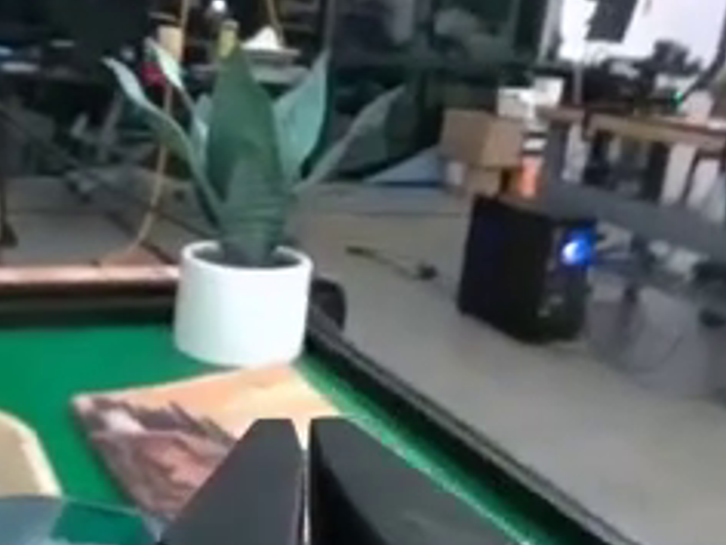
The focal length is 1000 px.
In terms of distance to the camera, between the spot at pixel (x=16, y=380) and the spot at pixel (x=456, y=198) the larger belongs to the spot at pixel (x=456, y=198).
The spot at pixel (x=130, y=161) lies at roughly 4.69 m from the camera.
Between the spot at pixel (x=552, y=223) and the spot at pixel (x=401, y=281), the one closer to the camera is the spot at pixel (x=552, y=223).
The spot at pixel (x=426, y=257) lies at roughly 4.75 m from the camera.
